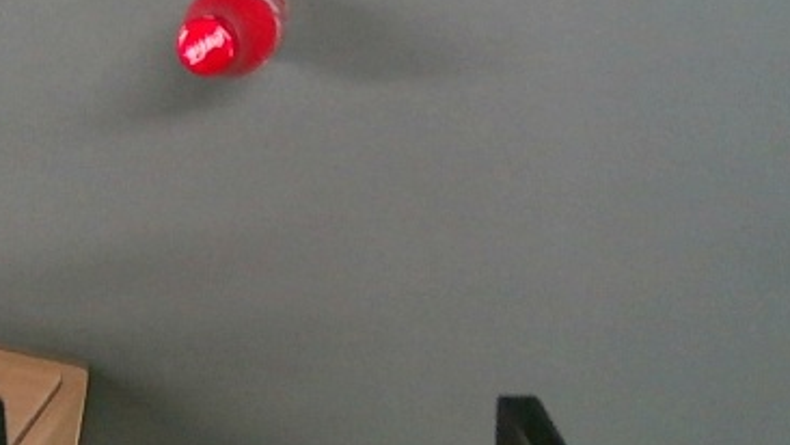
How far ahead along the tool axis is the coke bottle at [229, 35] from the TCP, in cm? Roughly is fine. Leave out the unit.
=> 23
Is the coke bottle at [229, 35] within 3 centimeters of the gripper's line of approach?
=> nope
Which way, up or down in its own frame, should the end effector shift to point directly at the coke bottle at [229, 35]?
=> up
